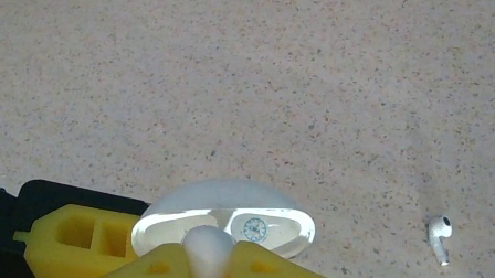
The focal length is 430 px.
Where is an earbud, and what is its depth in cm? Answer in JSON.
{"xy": [439, 226], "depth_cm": 28.7}
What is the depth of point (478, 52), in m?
0.37
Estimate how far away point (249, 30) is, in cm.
44.1
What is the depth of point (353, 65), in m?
0.39
